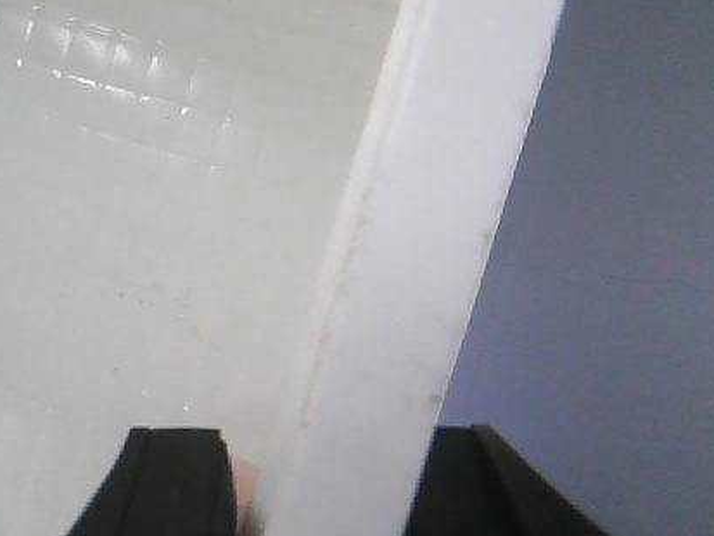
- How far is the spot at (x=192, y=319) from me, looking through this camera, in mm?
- Close to 324mm.
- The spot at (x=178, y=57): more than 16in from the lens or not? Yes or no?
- No.
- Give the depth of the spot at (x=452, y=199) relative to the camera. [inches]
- Approximately 3.5in.
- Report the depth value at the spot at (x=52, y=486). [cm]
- It's roughly 31.9cm from the lens.
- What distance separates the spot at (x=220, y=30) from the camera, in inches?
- Maybe 12.5in.
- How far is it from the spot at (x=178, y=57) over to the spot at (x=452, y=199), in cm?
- Roughly 25.4cm in a straight line.
